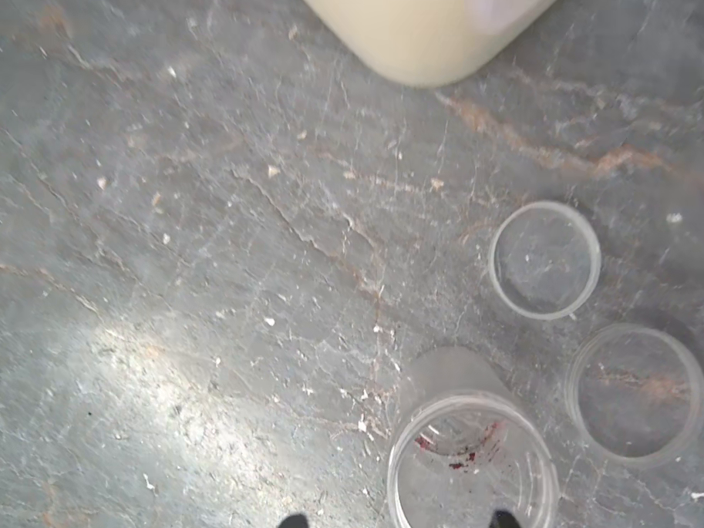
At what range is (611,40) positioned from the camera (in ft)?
0.876

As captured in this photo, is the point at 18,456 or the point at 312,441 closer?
the point at 312,441

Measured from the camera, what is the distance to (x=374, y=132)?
283 mm

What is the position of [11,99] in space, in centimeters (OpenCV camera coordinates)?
(-19.0, -8.7, 31.2)

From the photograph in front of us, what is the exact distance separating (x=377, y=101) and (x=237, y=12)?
9.2cm

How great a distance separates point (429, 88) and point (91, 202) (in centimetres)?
19.6

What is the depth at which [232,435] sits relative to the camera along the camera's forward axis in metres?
0.288

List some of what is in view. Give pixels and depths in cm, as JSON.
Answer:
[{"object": "table", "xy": [75, 292], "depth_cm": 30.3}, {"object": "upright jar", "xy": [473, 477], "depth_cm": 26.9}]

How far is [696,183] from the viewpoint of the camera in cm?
25.8

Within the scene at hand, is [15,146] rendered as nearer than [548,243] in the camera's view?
No

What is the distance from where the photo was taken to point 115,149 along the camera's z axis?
30.3cm

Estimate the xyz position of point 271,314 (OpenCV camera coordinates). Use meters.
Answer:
(-0.042, 0.025, 0.287)

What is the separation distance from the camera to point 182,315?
0.965ft

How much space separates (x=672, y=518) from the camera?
0.255 metres

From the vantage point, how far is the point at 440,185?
277 mm

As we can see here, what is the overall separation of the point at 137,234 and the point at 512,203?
206 mm

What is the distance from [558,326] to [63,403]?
27.2 cm

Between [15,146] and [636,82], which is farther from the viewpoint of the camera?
[15,146]
